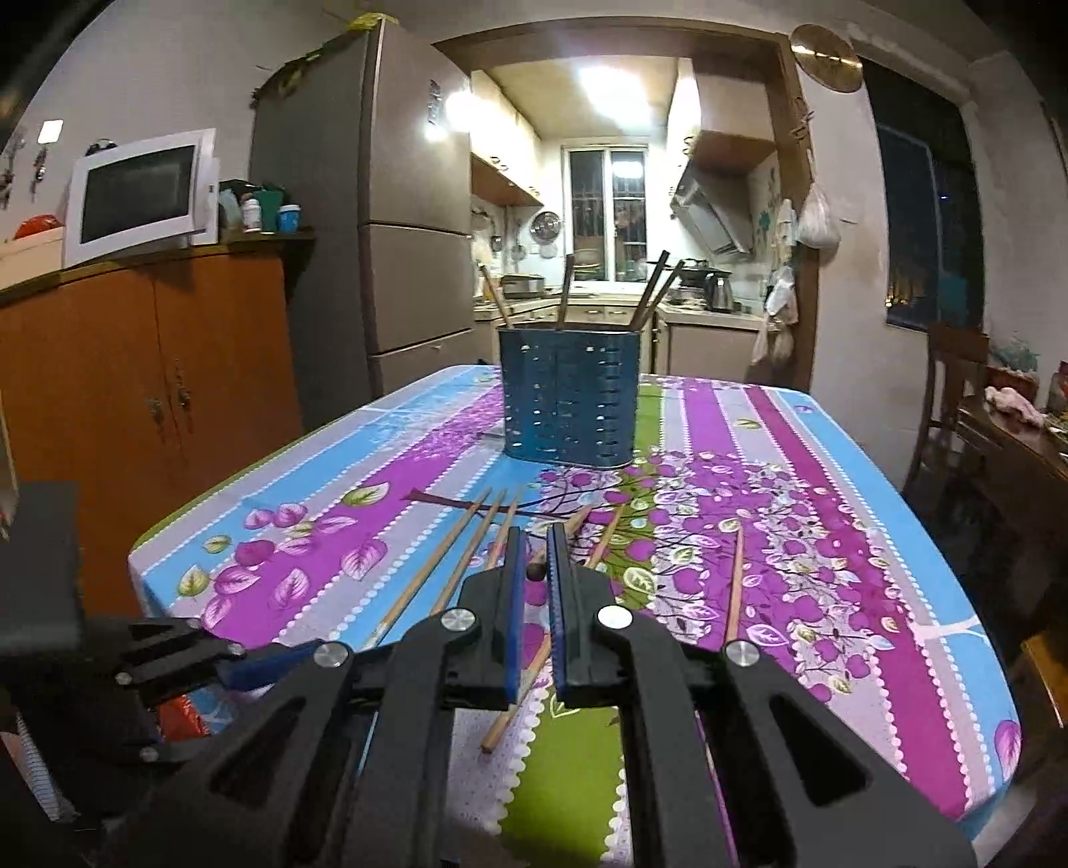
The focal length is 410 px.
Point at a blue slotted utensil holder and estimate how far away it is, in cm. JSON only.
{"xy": [573, 381], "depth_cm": 40.3}
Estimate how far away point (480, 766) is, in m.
0.14
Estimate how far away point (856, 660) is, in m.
0.17
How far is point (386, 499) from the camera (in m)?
0.38
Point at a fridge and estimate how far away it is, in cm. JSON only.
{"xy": [358, 137], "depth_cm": 79.0}
